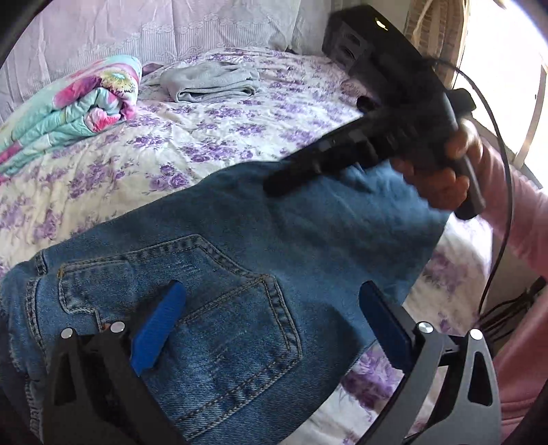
When you look at this photo, can you tell me which of the two, the spot at pixel x=263, y=239 or the flowery bed at x=171, y=136, is positioned farther away from the camera that took it?
Answer:
the flowery bed at x=171, y=136
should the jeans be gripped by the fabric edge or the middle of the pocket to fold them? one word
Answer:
edge
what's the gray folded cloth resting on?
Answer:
the floral bedsheet
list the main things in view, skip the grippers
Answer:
jeans, gray cloth, colorful blanket, floral bed
